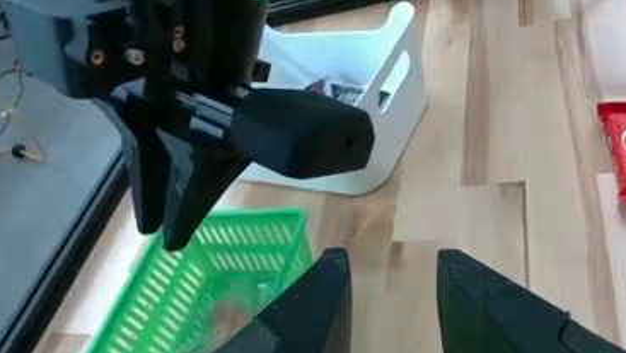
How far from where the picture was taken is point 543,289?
303 mm

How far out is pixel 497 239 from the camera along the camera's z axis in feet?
1.103

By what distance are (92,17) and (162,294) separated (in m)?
0.223

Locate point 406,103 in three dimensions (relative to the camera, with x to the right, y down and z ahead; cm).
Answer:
(7.1, -5.5, 41.3)

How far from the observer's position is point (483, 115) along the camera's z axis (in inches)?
16.42

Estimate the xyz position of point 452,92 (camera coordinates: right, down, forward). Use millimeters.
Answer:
(115, -69, 449)

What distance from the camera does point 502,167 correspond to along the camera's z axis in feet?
1.228

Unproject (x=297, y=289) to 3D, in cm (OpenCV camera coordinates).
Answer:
(-0.2, 1.7, 8.5)

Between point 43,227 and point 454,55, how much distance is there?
2050mm

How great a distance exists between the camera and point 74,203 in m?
2.188

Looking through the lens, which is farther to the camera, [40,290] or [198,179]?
[40,290]

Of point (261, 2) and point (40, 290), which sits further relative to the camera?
point (40, 290)

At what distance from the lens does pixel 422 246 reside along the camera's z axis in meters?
0.355

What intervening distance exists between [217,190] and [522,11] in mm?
351

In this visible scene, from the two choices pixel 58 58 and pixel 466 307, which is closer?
pixel 466 307

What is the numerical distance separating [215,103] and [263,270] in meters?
0.173

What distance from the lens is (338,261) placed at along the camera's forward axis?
9.9cm

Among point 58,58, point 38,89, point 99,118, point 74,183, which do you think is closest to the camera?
point 58,58

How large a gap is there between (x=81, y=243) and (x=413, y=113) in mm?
300

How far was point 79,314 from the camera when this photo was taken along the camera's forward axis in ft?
1.431

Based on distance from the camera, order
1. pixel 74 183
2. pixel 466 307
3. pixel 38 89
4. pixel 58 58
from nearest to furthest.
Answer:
pixel 466 307 → pixel 58 58 → pixel 74 183 → pixel 38 89

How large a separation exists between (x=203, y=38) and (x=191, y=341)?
0.699 feet

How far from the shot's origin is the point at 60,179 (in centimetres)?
235.7
